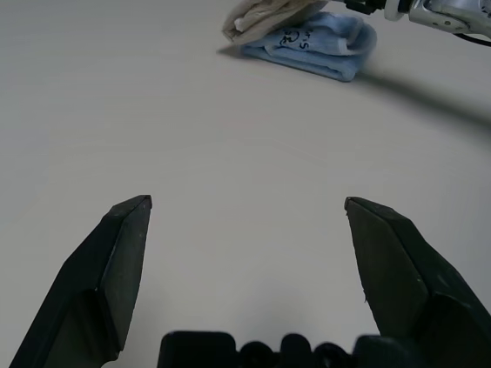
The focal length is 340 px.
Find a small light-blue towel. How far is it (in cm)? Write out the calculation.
Pixel: (331, 46)
Edge pixels: (302, 69), (317, 13)
Size in pixels = sqrt((317 - 302)^2 + (69 - 13)^2) = 58 px
Physical size: about 7.2 cm
Depth = focal length * physical size / size in pixels = 340 * 7.2 / 58 = 42.2 cm
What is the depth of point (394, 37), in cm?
60.2
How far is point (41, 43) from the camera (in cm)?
59.7
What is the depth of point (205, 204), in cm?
28.6
